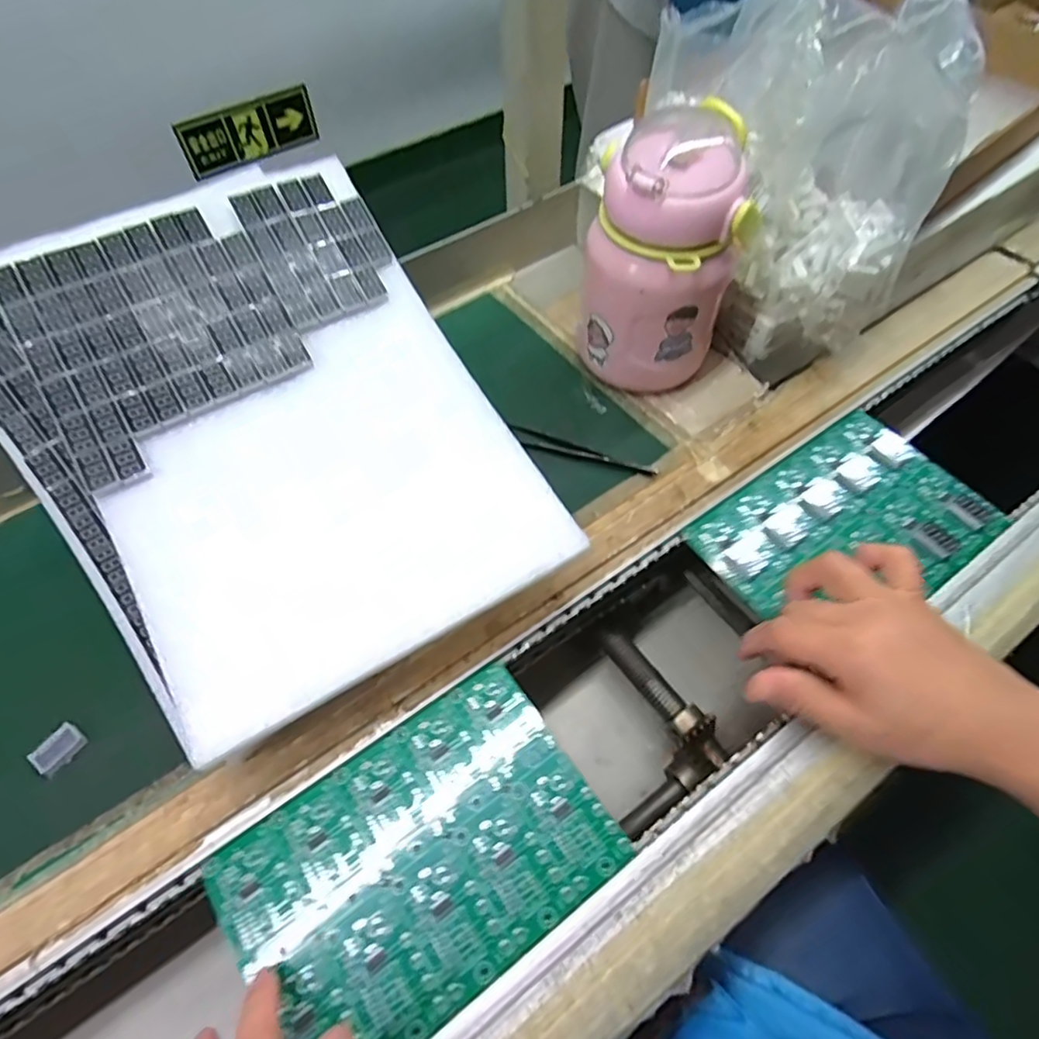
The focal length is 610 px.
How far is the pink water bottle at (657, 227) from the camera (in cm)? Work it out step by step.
Endpoints: (706, 97), (629, 391)
Actual size ≈ 20.5 cm
Apparent size = √((706 − 629)² + (391 − 97)²) = 304 px
Distance = focal length × actual size ÷ apparent size = 610 × 20.5 ÷ 304 = 41.1 cm
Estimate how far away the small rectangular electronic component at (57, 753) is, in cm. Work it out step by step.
Endpoints: (35, 770), (80, 730)
Actual size ≈ 3.3 cm
Apparent size = √((80 − 35)² + (770 − 730)²) = 60 px
Distance = focal length × actual size ÷ apparent size = 610 × 3.3 ÷ 60 = 33.5 cm
